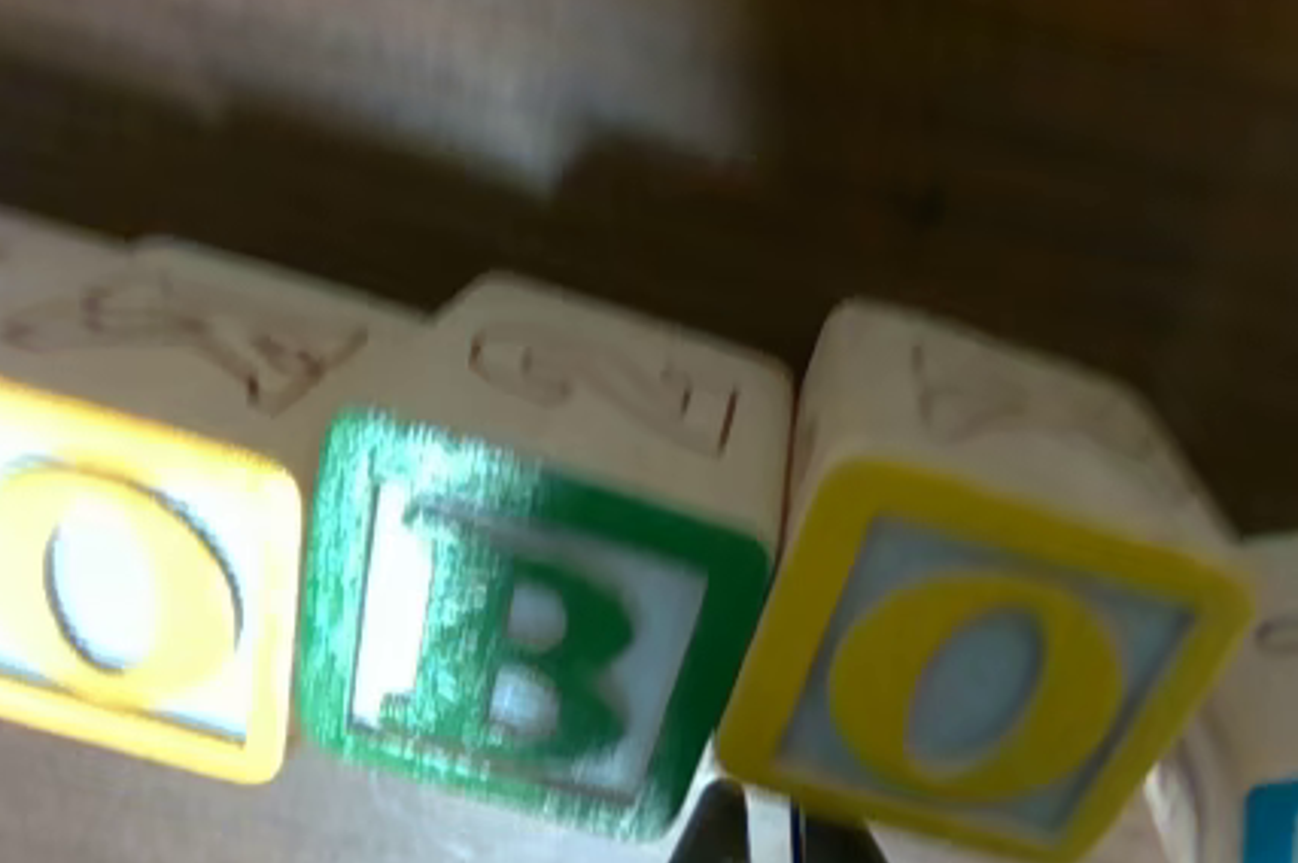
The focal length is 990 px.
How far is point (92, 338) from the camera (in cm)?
7.2
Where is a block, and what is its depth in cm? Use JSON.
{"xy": [1004, 627], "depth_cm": 6.5}
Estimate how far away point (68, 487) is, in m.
0.067
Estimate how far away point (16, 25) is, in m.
0.082
